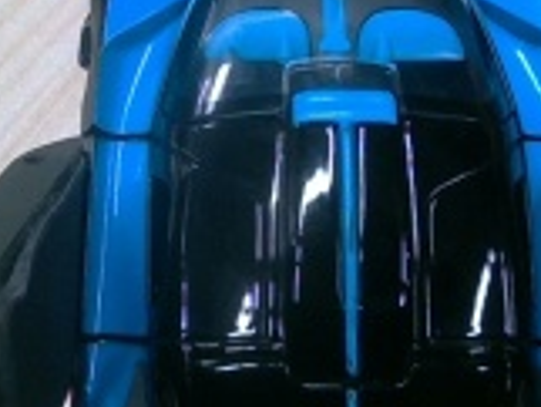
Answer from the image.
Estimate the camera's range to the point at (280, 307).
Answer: ~0.072 m
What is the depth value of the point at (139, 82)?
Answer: ~0.084 m
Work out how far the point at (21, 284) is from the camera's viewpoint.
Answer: ~0.066 m
